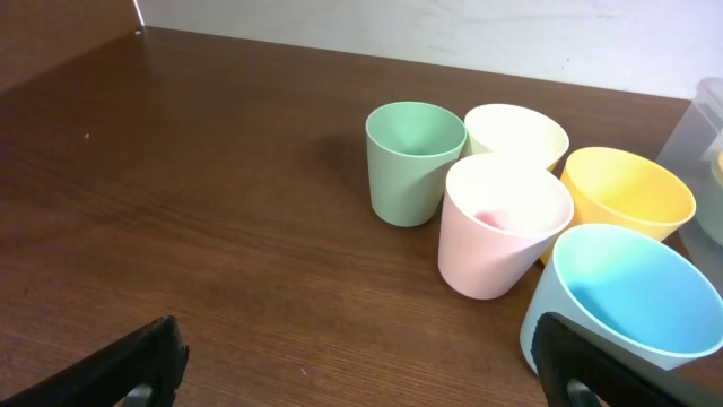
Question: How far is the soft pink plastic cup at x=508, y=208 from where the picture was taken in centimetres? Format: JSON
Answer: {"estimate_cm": 27.0}

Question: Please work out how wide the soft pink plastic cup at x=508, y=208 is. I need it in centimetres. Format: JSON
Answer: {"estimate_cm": 9.8}

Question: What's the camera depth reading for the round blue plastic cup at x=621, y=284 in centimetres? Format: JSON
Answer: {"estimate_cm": 22.0}

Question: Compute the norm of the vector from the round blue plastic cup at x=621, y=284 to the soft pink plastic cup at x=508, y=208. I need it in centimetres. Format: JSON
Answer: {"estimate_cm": 8.4}

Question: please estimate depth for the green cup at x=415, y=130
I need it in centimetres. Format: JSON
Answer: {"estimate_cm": 31.1}

